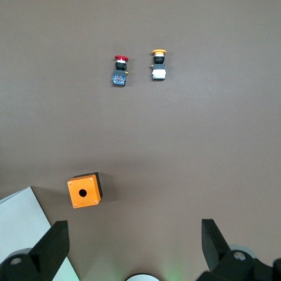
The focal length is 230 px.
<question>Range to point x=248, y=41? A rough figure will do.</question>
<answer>Around 62 cm.</answer>
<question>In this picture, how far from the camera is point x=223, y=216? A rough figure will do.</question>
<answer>Around 68 cm.</answer>
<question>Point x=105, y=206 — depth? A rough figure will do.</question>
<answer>Around 70 cm.</answer>
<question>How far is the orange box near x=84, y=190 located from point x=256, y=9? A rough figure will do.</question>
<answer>Around 69 cm.</answer>
